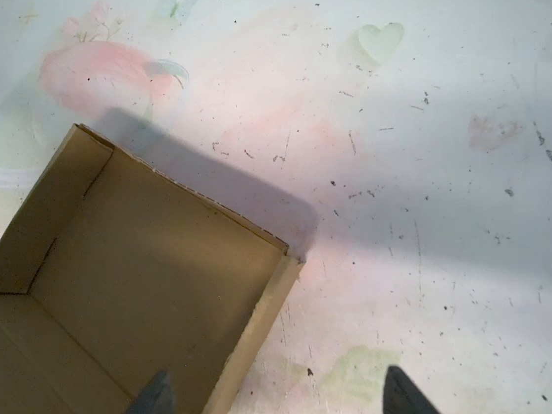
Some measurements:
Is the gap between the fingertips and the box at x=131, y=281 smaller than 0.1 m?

no

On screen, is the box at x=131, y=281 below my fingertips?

no

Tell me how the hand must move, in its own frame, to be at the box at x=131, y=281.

0.109 m left, 0.087 m down and 0.145 m forward

